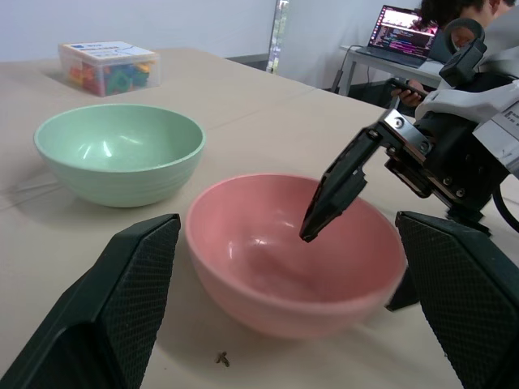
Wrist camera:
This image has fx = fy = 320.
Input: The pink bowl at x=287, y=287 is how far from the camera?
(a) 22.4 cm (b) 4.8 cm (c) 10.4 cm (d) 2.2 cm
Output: a
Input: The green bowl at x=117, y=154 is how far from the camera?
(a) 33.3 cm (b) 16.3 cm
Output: a
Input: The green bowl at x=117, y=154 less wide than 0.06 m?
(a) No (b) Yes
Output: a
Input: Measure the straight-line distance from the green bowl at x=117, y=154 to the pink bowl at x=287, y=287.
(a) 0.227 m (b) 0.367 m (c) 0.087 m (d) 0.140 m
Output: a
